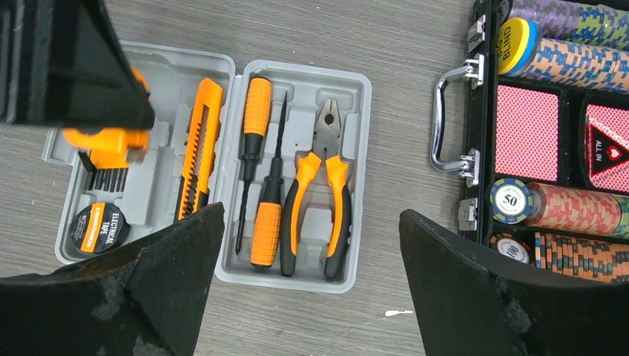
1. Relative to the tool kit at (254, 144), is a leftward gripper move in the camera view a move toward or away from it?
toward
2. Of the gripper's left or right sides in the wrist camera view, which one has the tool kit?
left
